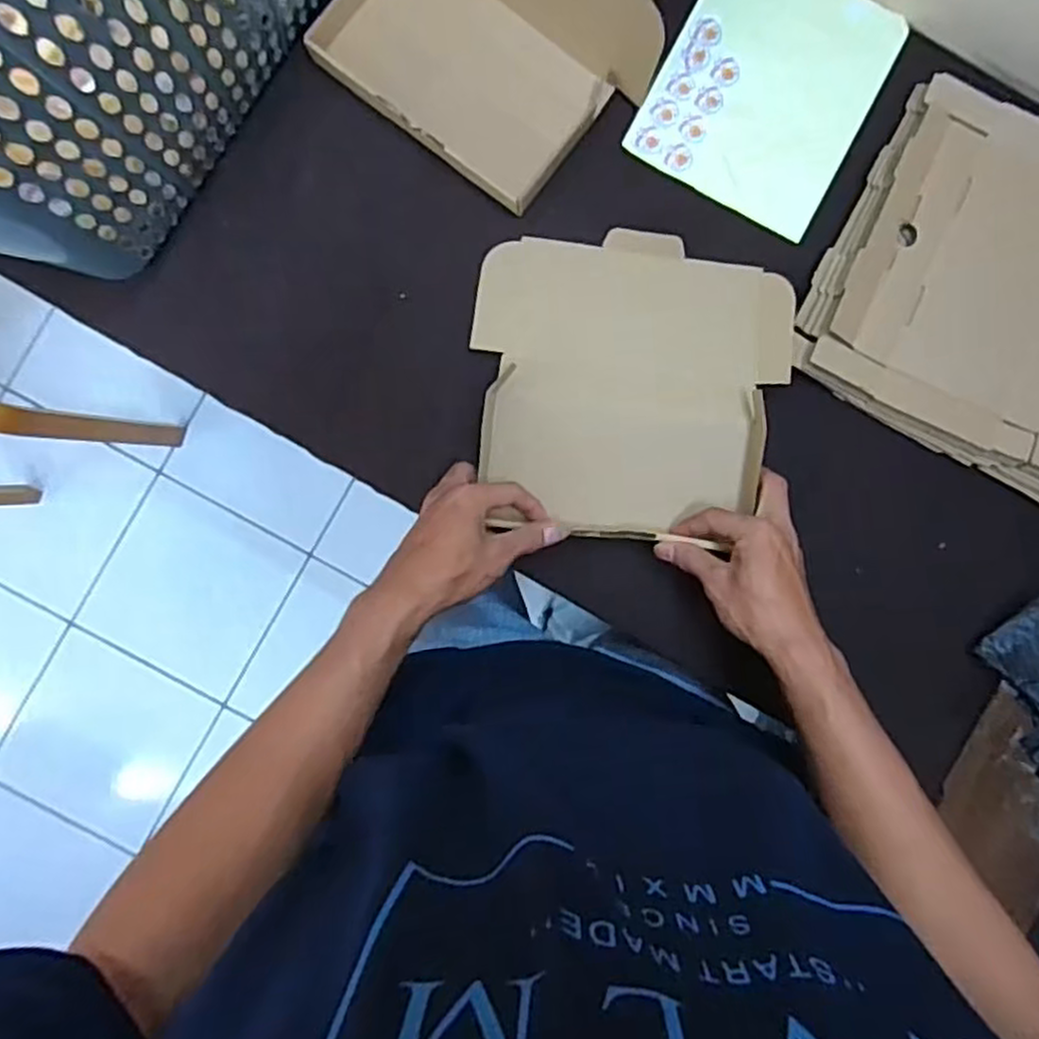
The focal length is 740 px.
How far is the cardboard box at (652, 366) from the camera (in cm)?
57.3
